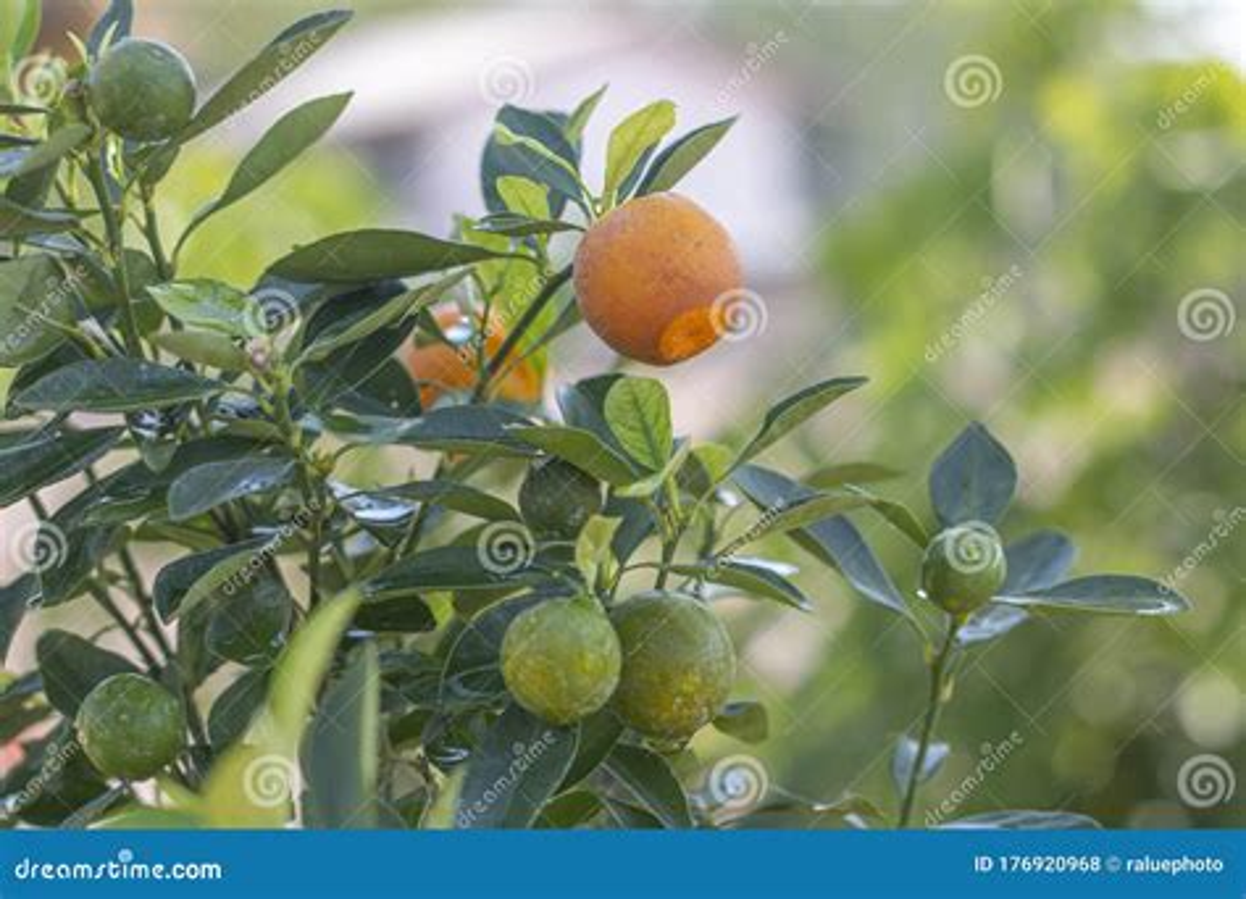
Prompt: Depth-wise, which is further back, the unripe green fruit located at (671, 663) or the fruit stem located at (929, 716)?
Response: The fruit stem.

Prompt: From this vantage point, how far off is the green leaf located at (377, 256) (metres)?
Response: 0.670 metres.

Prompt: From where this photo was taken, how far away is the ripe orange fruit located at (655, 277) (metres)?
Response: 0.667 metres.

